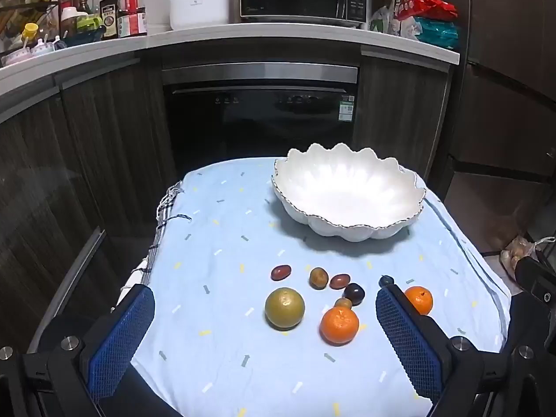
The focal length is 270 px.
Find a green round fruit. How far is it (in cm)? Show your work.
Pixel: (285, 309)
Edge pixels: (264, 309), (305, 309)
Apparent span = 305 − 264 = 41 px
True span ≈ 4.7 cm
Distance = focal length × true span / apparent span = 270 × 4.7 / 41 = 31.0 cm
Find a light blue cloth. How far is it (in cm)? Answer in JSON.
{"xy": [225, 350], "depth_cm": 28.0}
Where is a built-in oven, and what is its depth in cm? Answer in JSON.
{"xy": [260, 117], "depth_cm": 78.6}
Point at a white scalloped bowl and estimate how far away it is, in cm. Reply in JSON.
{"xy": [345, 199], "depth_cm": 51.8}
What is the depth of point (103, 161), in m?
0.530
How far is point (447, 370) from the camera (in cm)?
5.4
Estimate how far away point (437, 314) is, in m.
0.299
